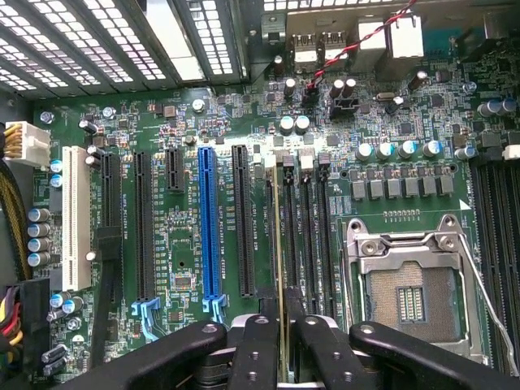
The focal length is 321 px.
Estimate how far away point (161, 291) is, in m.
0.20
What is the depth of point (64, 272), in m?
0.18
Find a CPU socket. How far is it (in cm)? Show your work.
Position in the image: (410, 300)
Endpoints: (344, 294), (475, 288)
Size in pixels = sqrt((475 - 344)^2 + (294 - 288)^2) = 131 px
True size ≈ 7.7 cm
Distance from the camera = focal length * true size / size in pixels = 321 * 7.7 / 131 = 18.9 cm
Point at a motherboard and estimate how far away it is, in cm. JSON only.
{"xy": [187, 130], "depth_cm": 20.5}
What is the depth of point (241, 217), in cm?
19.3
